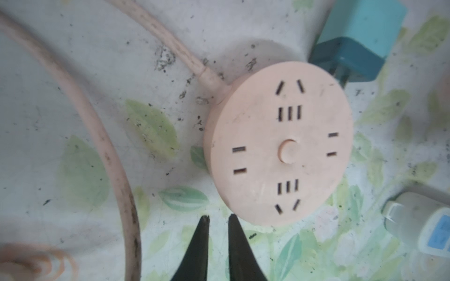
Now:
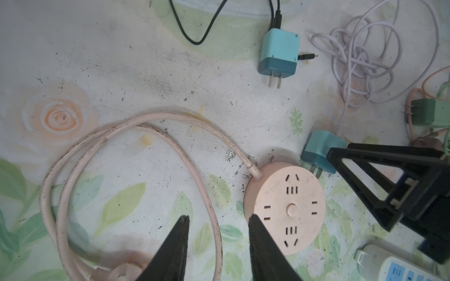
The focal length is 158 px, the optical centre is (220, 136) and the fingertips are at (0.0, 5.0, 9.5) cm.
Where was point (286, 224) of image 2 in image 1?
[278, 177]
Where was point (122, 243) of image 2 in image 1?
out of view
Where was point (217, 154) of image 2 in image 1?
[134, 57]
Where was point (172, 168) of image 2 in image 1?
[37, 90]
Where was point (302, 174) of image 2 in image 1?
[311, 78]
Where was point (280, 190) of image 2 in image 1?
[265, 115]
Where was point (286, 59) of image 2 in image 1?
out of view
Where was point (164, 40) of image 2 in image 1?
out of view
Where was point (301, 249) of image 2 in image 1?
[304, 214]
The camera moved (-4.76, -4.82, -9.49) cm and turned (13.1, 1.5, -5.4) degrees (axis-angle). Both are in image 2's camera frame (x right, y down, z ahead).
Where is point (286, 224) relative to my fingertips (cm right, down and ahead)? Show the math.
Match in image 1: (278, 177)
Lens distortion: small
With the camera's turn undone = (278, 177) rotated by (-13.1, -1.5, 5.4) degrees = (272, 224)
Shift in x = 272 - 286 = -14 px
Pixels from centre = 272 - 220 = 52 px
Depth = (focal length * move right - pixels from centre * move ahead) / shift = (158 * (-4.76) - 52 * (-9.49)) / (-14) = (-752.08 - (-493.48)) / (-14) = -258.6 / (-14) = 18.5 cm
Right of the camera ≈ 7.8 cm
Down from the camera ≈ 9.7 cm
From the fingertips = (right, down, depth) - fingertips = (7.8, 9.7, 18.5) - (0.0, 5.0, 9.5) = (7.8, 4.7, 9.0) cm
If I closed now, would that point be between the fingertips? no
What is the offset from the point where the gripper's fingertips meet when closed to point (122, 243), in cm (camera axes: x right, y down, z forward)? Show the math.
Match in image 1: out of view, so can't triangulate
Estimated depth ≈ 17.2 cm
Right of the camera ≈ -10.6 cm
Down from the camera ≈ 10.9 cm
From the fingertips = (right, down, depth) - fingertips = (-10.6, 10.9, 17.2) - (0.0, 5.0, 9.5) = (-10.6, 5.9, 7.7) cm
If I closed now, would that point be between the fingertips? no
